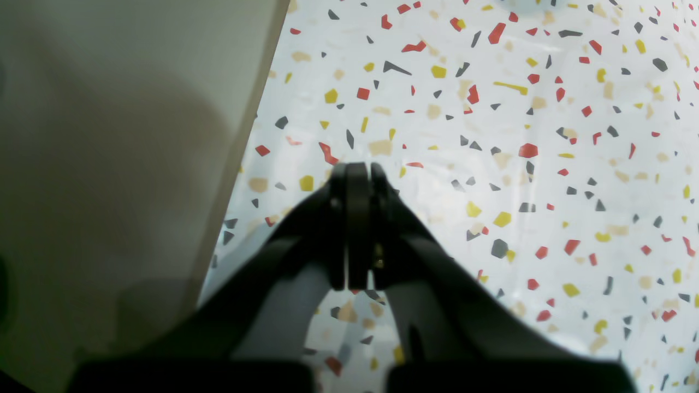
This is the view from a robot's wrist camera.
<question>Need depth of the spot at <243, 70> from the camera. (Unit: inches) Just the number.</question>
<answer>9.2</answer>
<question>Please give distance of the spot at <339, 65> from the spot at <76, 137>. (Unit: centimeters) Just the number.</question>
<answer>20.8</answer>
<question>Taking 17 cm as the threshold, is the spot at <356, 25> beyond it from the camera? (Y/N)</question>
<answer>Y</answer>
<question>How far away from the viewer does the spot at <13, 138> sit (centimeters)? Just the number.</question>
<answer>21.8</answer>
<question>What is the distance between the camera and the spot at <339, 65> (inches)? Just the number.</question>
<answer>9.4</answer>
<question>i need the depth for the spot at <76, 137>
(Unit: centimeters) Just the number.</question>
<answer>22.1</answer>
